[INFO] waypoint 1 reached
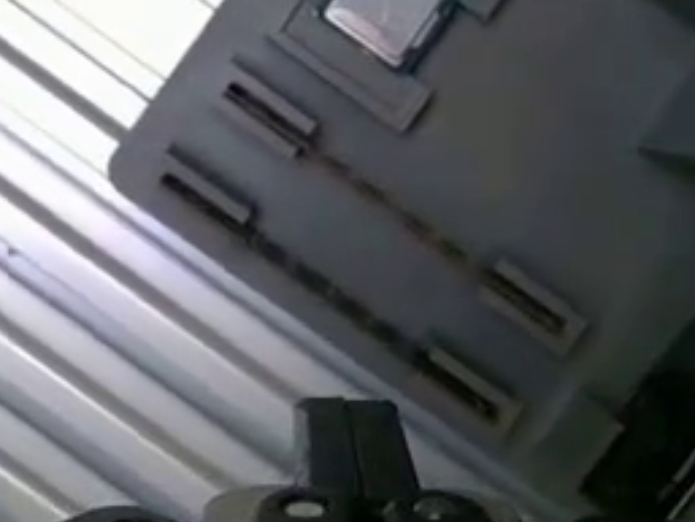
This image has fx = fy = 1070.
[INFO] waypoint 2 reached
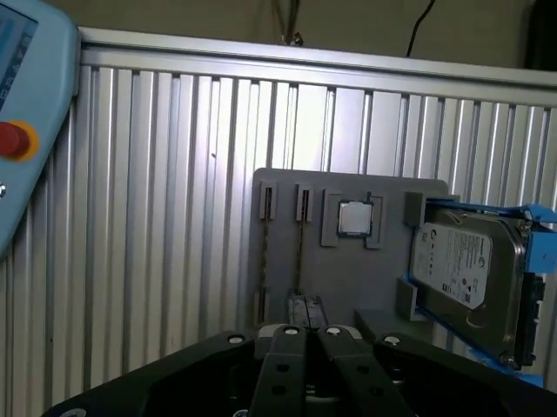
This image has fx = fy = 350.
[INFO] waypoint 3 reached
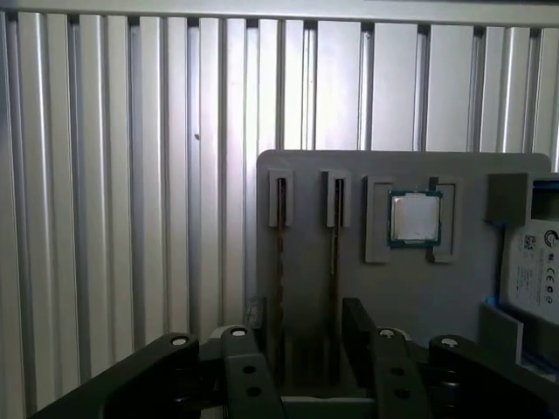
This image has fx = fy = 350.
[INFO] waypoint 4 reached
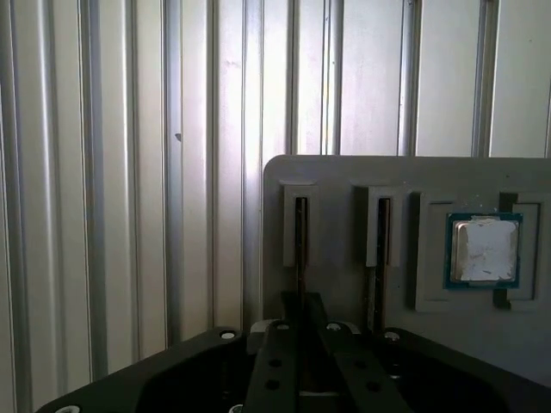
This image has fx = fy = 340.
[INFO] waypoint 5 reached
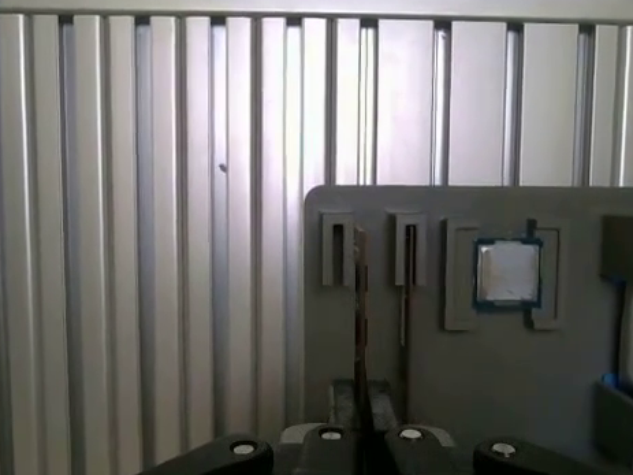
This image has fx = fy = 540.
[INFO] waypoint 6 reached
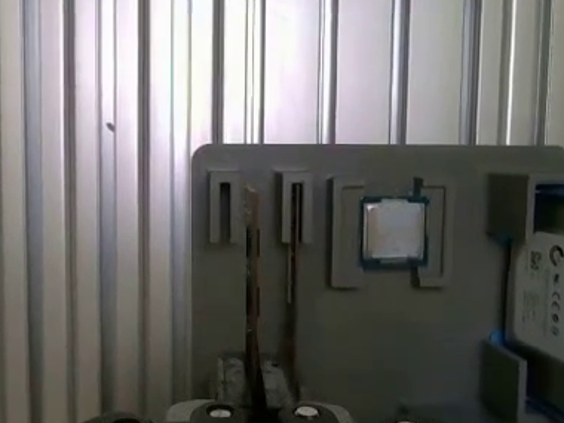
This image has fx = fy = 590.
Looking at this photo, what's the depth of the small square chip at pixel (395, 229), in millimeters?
approximately 314 mm
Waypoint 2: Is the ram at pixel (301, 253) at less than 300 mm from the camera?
no
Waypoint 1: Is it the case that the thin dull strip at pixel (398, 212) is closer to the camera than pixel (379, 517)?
no
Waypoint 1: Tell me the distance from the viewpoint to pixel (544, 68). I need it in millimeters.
approximately 364 mm
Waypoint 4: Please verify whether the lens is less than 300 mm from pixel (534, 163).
yes
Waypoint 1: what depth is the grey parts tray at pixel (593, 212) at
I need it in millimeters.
approximately 373 mm
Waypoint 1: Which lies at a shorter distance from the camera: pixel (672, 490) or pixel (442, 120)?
pixel (672, 490)
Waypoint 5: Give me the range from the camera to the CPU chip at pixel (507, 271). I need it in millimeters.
approximately 276 mm
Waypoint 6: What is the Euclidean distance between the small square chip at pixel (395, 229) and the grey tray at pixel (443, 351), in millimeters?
approximately 77 mm
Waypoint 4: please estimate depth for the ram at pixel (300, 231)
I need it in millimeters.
approximately 162 mm
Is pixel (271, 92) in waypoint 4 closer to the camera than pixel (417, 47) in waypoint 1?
yes
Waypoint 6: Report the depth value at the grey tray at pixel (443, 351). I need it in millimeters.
approximately 335 mm
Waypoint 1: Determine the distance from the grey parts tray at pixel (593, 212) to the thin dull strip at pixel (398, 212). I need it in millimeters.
approximately 67 mm
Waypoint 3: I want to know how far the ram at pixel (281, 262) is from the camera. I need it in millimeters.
approximately 235 mm
